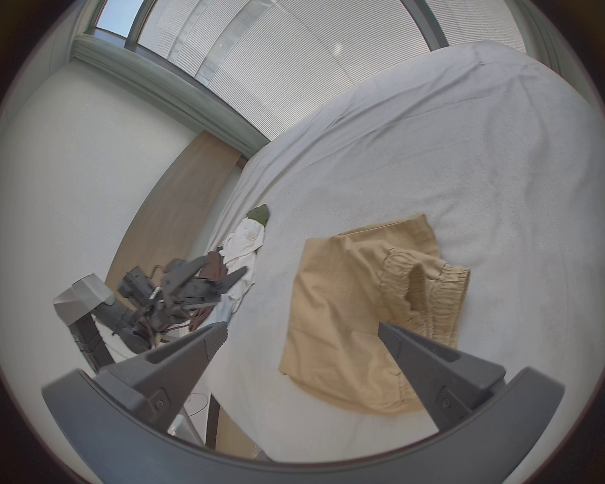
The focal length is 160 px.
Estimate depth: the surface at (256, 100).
95.1 centimeters.
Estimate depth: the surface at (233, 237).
54.8 centimeters.
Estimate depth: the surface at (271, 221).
50.8 centimeters.
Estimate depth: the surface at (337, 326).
19.0 centimeters.
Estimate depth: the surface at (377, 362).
14.2 centimeters.
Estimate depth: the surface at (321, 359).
17.3 centimeters.
